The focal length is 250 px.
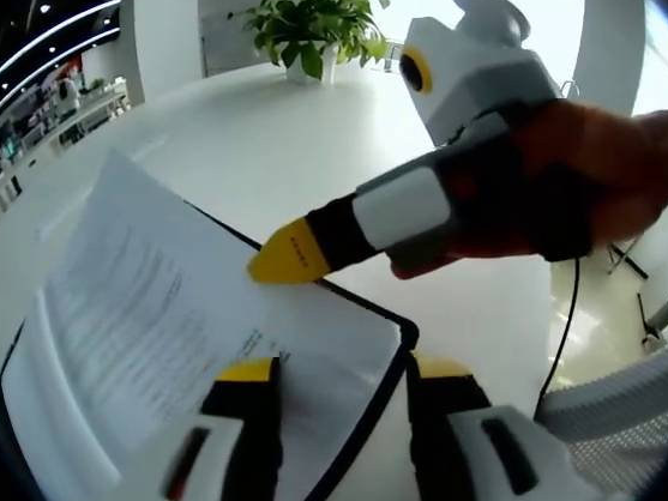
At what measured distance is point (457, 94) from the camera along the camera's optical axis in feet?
0.272

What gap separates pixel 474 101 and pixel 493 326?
0.142m

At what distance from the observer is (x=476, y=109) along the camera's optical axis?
0.079m

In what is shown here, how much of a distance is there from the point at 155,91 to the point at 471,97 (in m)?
2.858

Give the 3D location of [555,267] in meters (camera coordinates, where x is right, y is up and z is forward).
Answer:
(0.218, -0.020, 0.177)

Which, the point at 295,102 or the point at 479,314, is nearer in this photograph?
the point at 479,314

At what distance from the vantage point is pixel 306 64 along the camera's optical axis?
1.540ft

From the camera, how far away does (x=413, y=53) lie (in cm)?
9.1

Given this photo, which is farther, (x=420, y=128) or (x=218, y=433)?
(x=420, y=128)

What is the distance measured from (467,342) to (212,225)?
20.8 cm

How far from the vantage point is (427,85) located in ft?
0.321

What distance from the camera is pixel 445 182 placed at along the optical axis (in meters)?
0.072

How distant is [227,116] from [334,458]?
49.6 centimetres

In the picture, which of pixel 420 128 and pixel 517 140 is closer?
pixel 517 140

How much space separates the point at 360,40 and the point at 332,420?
74.2 centimetres

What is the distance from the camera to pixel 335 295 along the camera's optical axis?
153 mm

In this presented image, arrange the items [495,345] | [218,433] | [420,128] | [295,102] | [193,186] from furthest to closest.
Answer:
[295,102]
[420,128]
[193,186]
[495,345]
[218,433]

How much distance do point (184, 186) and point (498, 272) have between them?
1.051 ft

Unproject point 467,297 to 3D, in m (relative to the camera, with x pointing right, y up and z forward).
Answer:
(0.094, -0.035, 0.160)

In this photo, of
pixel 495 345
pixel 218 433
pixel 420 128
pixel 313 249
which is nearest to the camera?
pixel 218 433

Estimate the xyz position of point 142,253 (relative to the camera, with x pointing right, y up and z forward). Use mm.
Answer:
(-160, -4, 166)

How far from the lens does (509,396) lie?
11.0 cm

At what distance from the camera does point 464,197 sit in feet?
0.249
